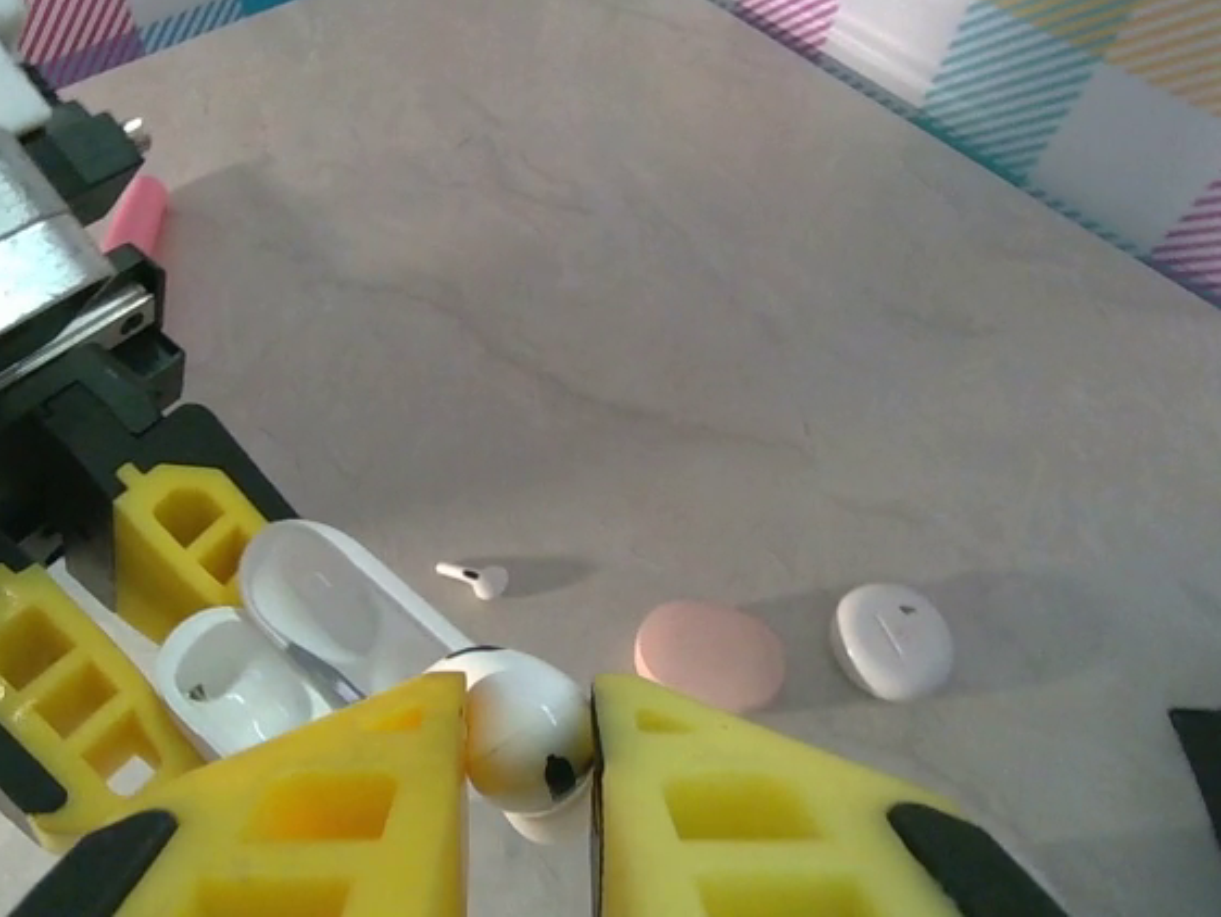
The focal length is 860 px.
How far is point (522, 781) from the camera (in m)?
0.084
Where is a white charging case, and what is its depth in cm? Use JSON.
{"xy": [244, 672], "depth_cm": 14.8}
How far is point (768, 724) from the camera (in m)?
0.353
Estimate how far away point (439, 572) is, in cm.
38.7
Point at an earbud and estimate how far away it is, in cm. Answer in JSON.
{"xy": [489, 581], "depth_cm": 37.6}
